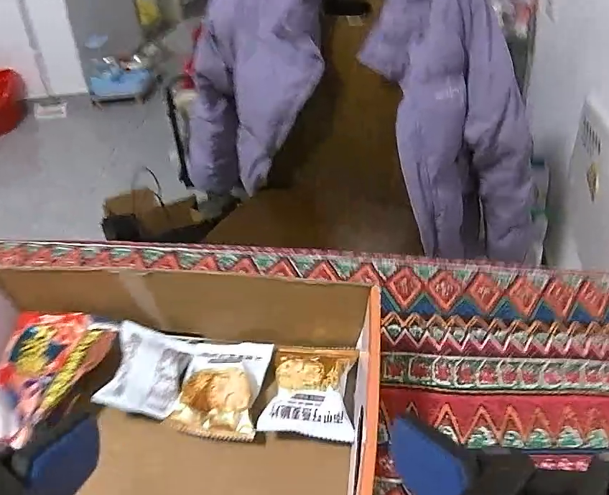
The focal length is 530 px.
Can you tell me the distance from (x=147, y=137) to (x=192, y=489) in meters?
2.17

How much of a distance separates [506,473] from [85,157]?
2.39 metres

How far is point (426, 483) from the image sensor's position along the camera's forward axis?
10.7cm

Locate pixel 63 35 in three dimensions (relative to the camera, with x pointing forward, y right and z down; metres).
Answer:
(2.366, -1.187, -1.106)

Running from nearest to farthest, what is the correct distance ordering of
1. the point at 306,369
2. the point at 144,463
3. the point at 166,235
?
the point at 144,463
the point at 306,369
the point at 166,235

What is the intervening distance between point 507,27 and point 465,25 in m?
0.85

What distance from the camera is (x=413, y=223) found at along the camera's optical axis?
41.40 inches

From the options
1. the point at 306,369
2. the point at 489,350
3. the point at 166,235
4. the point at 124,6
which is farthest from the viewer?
the point at 124,6

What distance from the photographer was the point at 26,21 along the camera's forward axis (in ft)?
7.55

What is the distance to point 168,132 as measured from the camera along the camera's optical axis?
2.31 metres

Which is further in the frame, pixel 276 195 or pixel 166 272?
pixel 276 195

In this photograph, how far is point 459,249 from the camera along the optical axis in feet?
3.58

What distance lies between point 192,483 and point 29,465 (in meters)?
0.26

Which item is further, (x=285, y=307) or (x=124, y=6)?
(x=124, y=6)

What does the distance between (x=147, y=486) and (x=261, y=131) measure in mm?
833

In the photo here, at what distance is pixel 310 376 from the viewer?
1.178 feet

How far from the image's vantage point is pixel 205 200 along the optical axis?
1328mm

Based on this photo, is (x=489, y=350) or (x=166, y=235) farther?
(x=166, y=235)

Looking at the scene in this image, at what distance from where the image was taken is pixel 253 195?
1.15 meters

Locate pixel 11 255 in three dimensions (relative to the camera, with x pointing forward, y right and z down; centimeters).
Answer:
(51.1, -31.1, 0.4)

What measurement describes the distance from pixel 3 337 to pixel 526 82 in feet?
5.74

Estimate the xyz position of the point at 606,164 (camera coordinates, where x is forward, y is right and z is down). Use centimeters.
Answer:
(103.0, 66.5, -19.3)

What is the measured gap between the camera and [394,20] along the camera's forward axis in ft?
2.87
